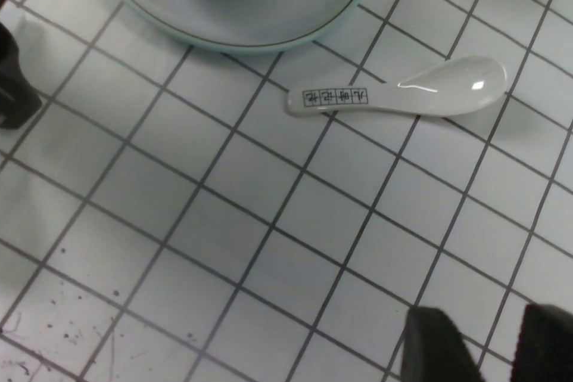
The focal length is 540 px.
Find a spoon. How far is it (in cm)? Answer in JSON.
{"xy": [458, 87], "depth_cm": 33.9}
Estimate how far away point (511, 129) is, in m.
0.360
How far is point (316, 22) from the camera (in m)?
0.333
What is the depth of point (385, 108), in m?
0.338
